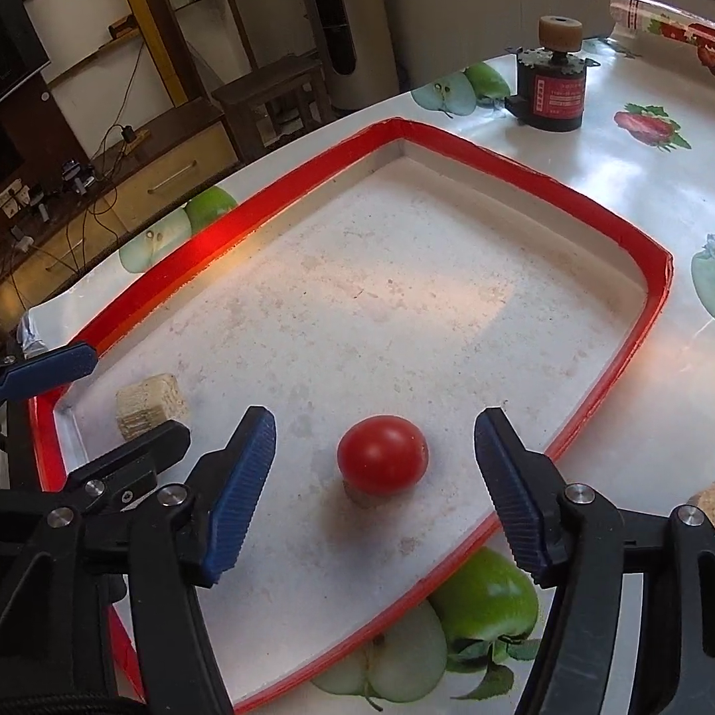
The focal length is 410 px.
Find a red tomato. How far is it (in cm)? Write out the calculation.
Pixel: (382, 455)
Edges: (340, 472), (424, 438)
Span in pixels = √((424 − 340)² + (472 − 438)²) = 91 px
Physical span ≈ 3.2 cm
Distance = focal length × physical span / span in pixels = 410 × 3.2 / 91 = 14.4 cm
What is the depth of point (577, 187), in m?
0.24
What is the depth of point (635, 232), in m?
0.17
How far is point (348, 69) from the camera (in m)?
1.66
